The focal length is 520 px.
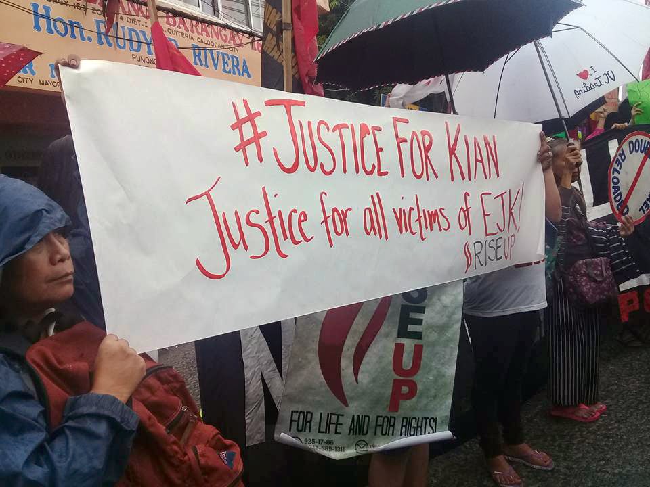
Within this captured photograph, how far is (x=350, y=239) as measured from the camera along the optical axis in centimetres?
151

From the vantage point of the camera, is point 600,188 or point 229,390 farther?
point 600,188

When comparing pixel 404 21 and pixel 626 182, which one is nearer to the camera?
pixel 404 21

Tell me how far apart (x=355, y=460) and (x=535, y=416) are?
5.14 feet

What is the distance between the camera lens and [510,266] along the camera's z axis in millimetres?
2312

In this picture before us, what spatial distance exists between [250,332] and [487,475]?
5.39 ft

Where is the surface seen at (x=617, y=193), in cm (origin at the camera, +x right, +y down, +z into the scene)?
(211, -36, 375)

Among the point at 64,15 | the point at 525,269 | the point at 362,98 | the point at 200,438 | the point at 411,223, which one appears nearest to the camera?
the point at 200,438

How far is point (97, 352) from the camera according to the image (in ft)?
3.72

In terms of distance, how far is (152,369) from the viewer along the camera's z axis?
121 centimetres

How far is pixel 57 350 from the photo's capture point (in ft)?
3.47

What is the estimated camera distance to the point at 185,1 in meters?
6.52

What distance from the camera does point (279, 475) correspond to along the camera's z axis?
6.84ft

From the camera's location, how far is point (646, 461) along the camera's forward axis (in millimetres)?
2672

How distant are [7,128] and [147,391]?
5362 millimetres

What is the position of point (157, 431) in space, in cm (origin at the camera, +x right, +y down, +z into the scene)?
(-36, 41, 112)

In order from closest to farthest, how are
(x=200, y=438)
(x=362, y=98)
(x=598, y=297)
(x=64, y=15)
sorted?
(x=200, y=438), (x=598, y=297), (x=64, y=15), (x=362, y=98)

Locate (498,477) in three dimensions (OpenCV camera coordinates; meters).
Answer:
(0.86, 1.16, 2.57)

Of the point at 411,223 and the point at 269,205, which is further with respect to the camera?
the point at 411,223

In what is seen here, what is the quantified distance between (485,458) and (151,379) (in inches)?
81.5

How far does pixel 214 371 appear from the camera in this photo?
1.85 m

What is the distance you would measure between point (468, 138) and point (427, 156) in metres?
0.26

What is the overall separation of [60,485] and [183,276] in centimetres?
48
